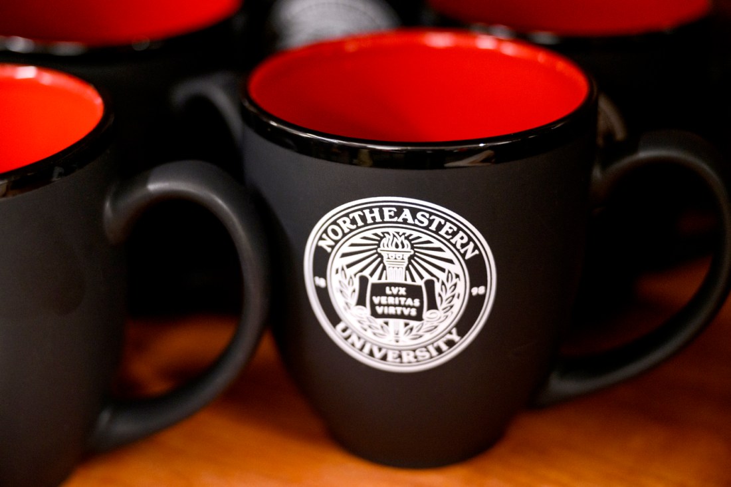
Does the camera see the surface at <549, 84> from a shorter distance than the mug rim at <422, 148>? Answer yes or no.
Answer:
no
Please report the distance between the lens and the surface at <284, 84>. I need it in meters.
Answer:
It's about 0.396m away.
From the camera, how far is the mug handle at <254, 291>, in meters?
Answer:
Around 0.358m.
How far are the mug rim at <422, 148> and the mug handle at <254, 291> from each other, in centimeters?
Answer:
Roughly 6.4cm in a straight line.
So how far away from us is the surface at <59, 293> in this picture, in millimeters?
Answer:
Roughly 346mm.
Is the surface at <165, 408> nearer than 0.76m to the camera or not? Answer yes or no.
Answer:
yes
